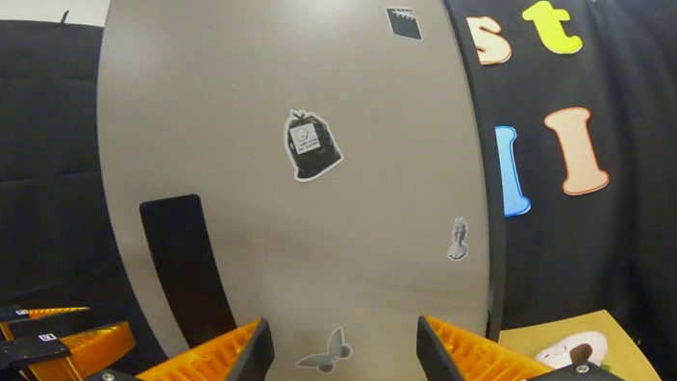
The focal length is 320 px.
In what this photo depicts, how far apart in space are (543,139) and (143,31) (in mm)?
916

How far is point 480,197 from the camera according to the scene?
1.086ft

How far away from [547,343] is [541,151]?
0.584 metres

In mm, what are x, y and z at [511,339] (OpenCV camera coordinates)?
(433, 429, 604)

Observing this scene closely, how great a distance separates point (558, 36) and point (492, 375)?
1.126 m

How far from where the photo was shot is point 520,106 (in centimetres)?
75.0

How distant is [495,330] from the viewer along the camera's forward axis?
0.357 meters

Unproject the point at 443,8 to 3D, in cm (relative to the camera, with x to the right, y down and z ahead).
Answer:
(13.0, -25.5, 30.2)

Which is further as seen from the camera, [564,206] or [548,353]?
[564,206]

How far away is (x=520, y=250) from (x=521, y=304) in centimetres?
18.6

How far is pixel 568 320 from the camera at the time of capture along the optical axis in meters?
0.598

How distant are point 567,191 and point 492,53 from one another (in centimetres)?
52.6

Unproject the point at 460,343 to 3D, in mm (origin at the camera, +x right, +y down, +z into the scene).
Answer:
(52, 75, 110)

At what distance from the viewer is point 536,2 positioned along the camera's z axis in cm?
72.6

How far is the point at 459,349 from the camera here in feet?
0.350

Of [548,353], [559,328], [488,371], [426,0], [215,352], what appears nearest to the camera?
[488,371]

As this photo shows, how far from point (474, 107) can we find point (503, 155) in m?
0.529

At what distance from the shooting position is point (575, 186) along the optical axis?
68.0 centimetres

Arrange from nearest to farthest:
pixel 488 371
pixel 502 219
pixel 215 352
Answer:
pixel 488 371, pixel 215 352, pixel 502 219

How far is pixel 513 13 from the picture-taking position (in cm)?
76.0

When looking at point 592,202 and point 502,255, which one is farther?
point 592,202

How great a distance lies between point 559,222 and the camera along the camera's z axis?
2.275 feet

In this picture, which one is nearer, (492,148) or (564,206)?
(492,148)
